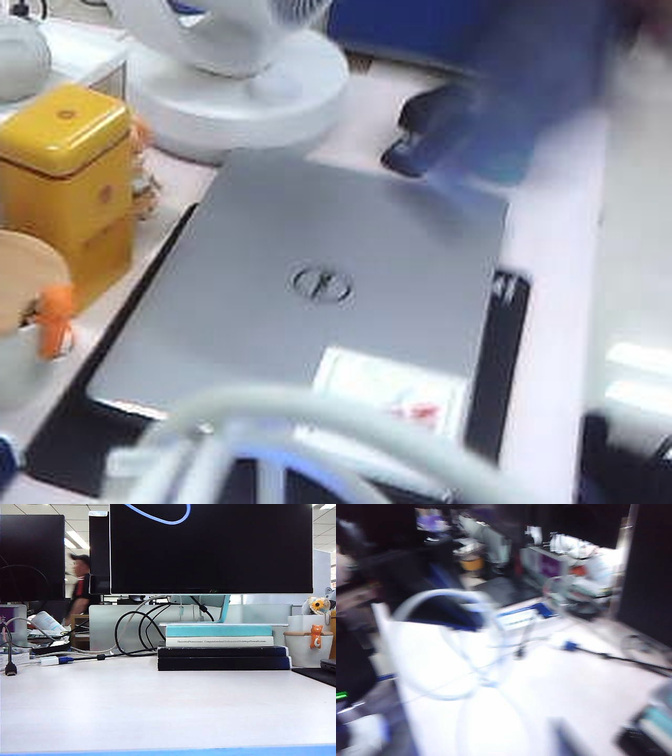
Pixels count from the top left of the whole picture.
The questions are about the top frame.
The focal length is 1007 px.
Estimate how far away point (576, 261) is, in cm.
77.6
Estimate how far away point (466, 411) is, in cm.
62.5
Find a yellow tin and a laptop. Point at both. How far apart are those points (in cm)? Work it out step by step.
Yellow tin: at (66, 166), depth ≈ 63.8 cm
Laptop: at (323, 289), depth ≈ 71.4 cm
Difference across the image ≈ 18.7 cm
Depth difference = 71.4 − 63.8 = 7.6 cm
Distance = √(difference across the image² + depth difference²) = √(18.7² + 7.6²) = 20.2 cm
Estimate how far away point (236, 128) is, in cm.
83.7
